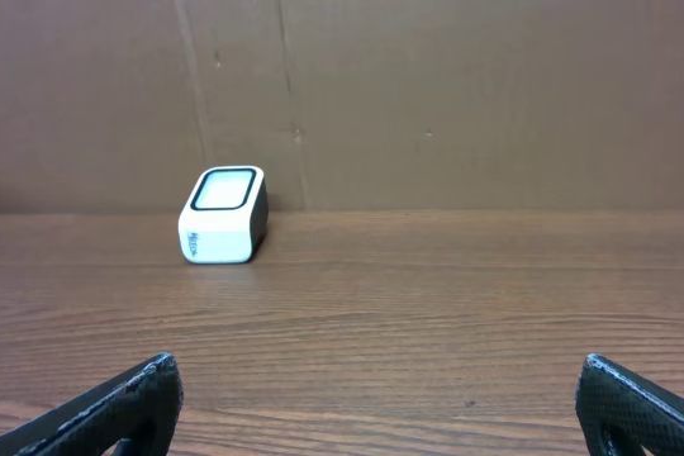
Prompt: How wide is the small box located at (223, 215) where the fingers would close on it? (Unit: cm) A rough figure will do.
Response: Close to 11 centimetres.

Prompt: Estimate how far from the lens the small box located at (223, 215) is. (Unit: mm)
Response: Roughly 498 millimetres.

